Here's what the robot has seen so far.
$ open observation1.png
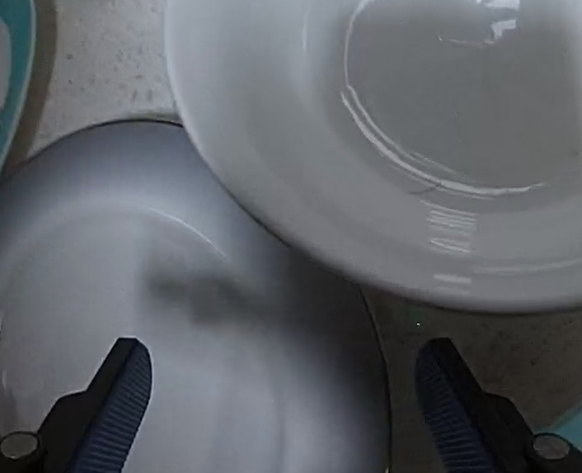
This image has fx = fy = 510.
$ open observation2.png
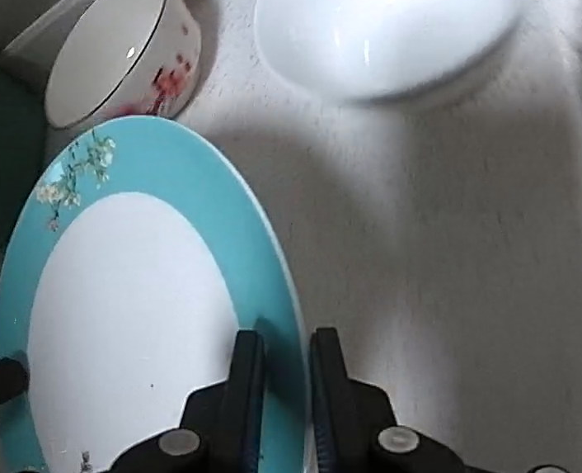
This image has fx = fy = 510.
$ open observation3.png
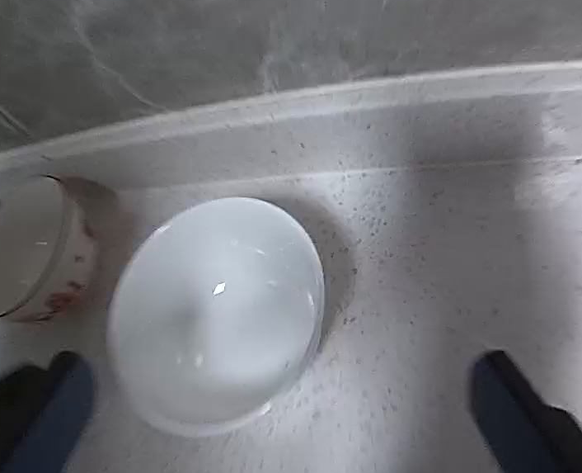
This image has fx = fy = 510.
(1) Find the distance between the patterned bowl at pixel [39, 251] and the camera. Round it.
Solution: 33 centimetres
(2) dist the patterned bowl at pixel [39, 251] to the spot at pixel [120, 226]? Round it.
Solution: 7 centimetres
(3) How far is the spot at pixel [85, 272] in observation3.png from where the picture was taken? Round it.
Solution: 33 centimetres
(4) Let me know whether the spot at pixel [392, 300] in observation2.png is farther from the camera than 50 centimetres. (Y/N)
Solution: N
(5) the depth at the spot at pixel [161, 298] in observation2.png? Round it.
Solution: 17 centimetres
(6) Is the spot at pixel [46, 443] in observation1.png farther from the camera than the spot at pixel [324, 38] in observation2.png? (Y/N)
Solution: N
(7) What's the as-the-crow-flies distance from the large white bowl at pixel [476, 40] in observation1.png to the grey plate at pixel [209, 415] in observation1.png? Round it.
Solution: 15 centimetres
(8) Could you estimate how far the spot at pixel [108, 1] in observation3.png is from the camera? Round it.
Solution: 22 centimetres
